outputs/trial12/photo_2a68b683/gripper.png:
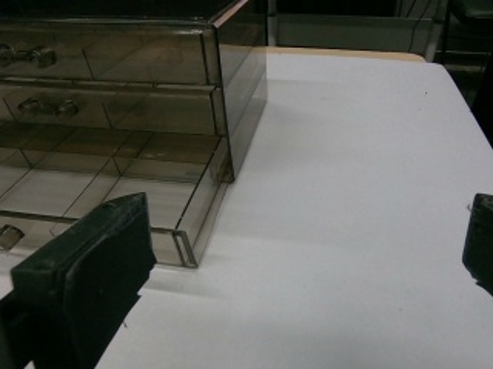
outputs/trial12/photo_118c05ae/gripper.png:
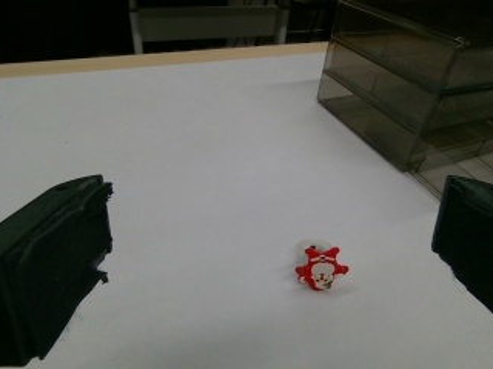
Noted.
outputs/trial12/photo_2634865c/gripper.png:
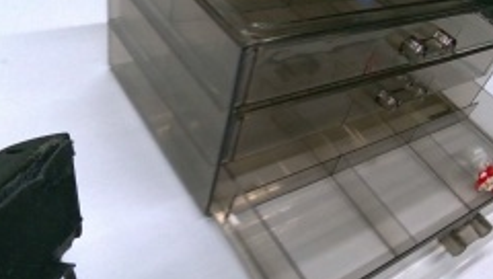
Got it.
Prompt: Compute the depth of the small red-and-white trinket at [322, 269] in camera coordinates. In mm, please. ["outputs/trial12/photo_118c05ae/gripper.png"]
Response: 185

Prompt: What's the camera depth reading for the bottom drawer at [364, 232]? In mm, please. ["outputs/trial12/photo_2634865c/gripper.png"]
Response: 240

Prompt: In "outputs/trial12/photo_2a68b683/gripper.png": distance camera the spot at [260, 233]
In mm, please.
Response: 198

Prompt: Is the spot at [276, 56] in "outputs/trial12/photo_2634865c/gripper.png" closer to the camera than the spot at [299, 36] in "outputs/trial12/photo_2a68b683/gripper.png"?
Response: Yes.

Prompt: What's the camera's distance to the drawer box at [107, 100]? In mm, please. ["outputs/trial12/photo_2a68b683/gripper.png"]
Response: 216

